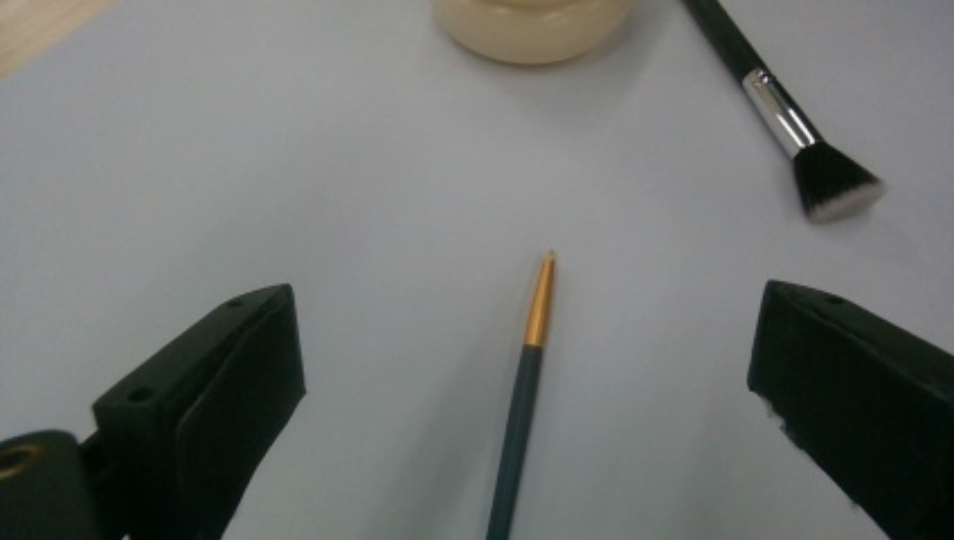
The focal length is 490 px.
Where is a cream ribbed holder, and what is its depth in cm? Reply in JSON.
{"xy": [514, 30], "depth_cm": 21.2}
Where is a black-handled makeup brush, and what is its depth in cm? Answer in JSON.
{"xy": [840, 187], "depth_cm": 18.3}
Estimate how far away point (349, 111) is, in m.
0.227
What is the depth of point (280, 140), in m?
0.221
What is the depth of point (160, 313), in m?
0.187
